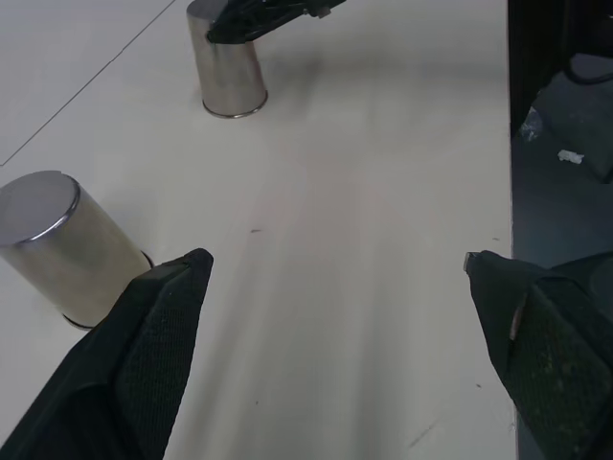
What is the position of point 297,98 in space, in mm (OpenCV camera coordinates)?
(-8, -116, 330)

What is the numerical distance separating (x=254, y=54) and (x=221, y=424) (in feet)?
0.888

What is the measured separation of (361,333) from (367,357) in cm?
1.3

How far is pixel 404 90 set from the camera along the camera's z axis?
1.078 feet

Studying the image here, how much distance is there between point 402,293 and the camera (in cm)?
22.4

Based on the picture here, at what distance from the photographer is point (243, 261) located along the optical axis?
0.789 ft

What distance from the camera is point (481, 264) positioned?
96mm

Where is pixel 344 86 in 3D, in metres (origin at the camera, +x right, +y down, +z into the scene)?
(0.033, -0.128, 0.336)

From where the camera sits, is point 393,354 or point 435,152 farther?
point 435,152

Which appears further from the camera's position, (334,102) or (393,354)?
(334,102)

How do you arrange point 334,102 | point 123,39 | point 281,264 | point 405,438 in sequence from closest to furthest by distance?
point 405,438
point 281,264
point 334,102
point 123,39

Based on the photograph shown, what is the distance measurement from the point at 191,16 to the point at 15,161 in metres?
0.182

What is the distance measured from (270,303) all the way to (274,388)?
0.048 meters

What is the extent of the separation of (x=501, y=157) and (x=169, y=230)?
0.246 m

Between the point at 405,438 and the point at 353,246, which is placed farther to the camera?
the point at 353,246

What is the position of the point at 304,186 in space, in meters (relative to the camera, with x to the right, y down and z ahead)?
(-0.002, -0.032, 0.274)

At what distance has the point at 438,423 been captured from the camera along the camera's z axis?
0.187 meters

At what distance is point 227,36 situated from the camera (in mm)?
270

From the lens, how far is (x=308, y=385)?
0.649 ft

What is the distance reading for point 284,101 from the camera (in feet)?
1.082

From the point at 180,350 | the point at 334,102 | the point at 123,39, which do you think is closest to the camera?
the point at 180,350

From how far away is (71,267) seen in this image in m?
0.173

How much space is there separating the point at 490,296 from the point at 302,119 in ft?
0.837
